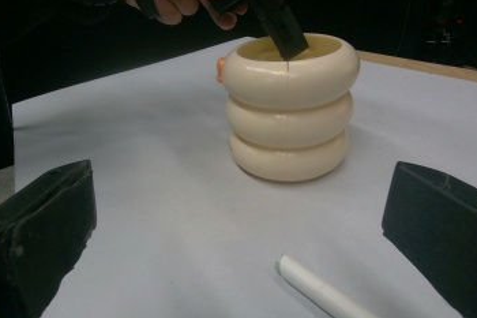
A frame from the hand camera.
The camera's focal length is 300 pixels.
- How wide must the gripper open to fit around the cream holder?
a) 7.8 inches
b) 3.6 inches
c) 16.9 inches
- b
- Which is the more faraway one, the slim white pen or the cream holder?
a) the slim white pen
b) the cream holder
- b
